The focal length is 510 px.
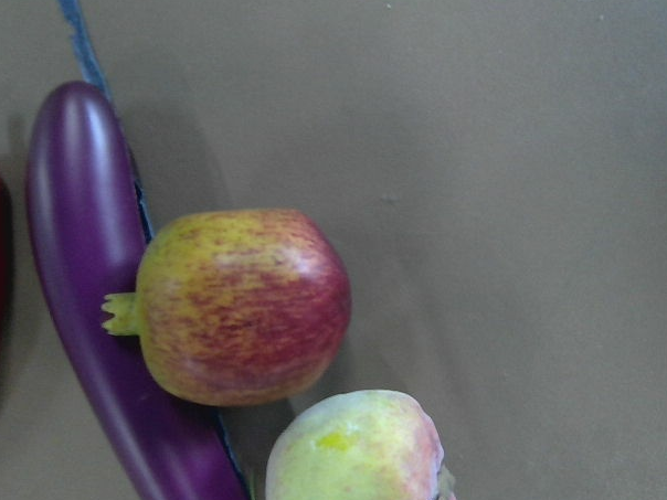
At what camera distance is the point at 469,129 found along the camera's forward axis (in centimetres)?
22.2

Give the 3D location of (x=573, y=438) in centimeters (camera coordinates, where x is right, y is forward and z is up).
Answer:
(10.6, 22.7, -8.4)

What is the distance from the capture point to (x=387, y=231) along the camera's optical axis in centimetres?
22.7

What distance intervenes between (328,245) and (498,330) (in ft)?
0.303

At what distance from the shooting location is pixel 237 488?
221mm

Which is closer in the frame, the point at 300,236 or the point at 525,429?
the point at 300,236

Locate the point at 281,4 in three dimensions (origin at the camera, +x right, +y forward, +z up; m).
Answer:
(-0.023, 0.224, 0.108)

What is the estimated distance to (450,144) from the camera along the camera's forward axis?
0.732 ft

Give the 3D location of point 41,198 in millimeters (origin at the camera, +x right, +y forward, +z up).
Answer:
(-116, 203, 21)

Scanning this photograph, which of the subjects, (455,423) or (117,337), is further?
(455,423)

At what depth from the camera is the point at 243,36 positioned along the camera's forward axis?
22.6 centimetres

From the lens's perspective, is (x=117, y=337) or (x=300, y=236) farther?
(x=117, y=337)

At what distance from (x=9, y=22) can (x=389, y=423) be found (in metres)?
0.243

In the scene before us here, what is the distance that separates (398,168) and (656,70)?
0.380 feet

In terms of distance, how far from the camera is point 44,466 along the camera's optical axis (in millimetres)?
244

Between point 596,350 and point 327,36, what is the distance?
0.181 metres

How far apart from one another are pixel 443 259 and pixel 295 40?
0.117 m

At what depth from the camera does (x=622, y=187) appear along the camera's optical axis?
21.9 centimetres

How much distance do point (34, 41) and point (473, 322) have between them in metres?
0.237

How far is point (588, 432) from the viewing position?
226 millimetres

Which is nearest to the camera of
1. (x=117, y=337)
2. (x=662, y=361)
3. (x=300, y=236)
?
(x=300, y=236)

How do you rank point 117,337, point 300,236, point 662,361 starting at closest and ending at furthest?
1. point 300,236
2. point 117,337
3. point 662,361

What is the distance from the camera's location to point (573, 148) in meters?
0.220
